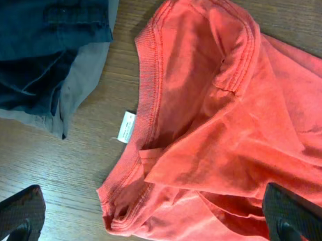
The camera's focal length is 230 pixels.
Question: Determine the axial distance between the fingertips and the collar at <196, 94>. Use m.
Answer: 0.133

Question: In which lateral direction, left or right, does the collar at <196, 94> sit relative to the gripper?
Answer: right

